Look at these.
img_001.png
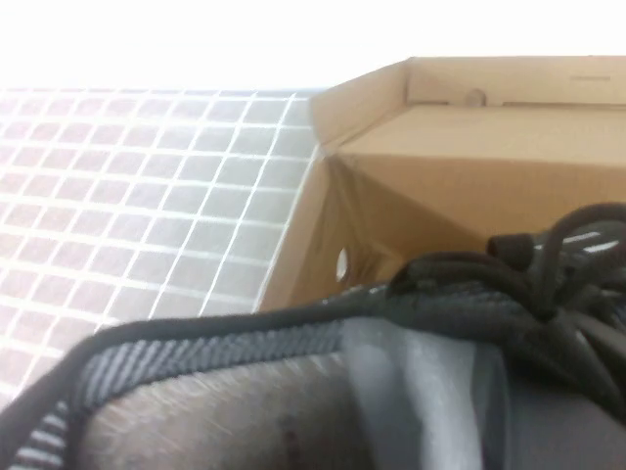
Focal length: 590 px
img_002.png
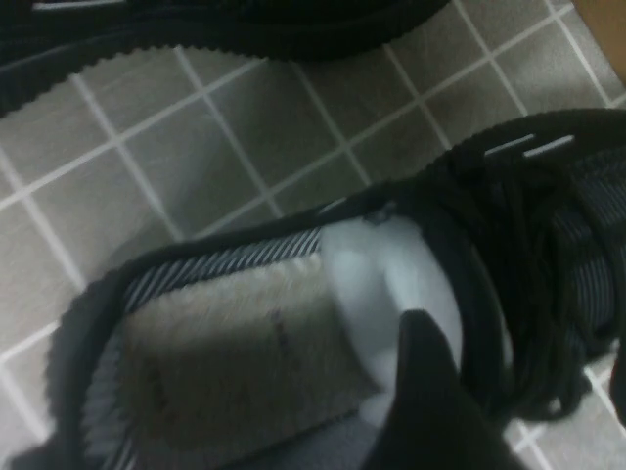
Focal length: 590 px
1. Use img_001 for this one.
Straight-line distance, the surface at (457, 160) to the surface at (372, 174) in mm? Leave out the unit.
62
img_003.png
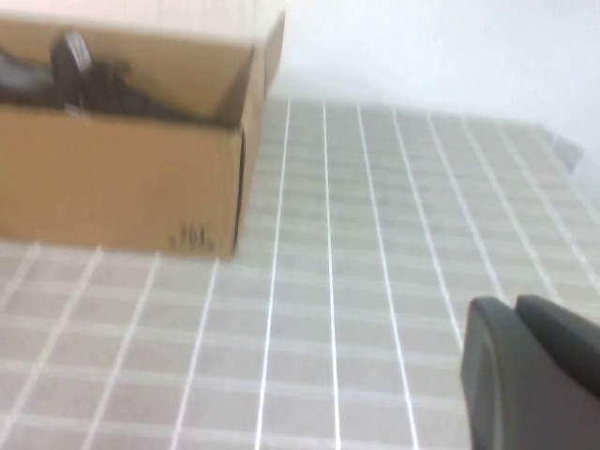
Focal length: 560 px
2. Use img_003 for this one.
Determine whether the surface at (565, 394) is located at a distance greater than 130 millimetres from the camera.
No.
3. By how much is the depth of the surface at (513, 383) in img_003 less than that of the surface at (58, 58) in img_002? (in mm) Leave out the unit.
125
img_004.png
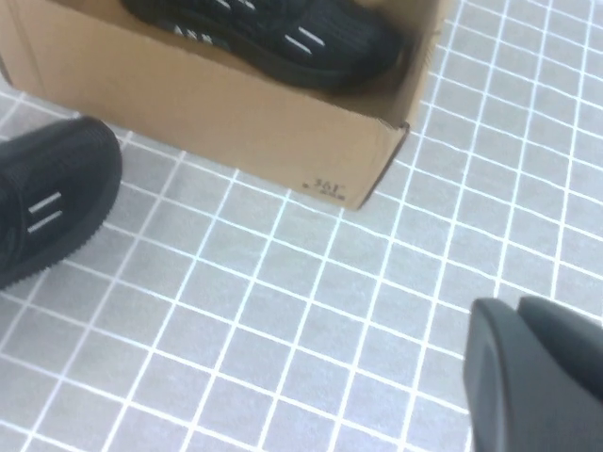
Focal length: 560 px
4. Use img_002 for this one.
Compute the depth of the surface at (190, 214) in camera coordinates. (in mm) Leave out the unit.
243
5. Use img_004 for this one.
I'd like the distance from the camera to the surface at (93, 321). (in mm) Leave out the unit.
462
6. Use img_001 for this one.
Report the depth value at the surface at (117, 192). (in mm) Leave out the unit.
682
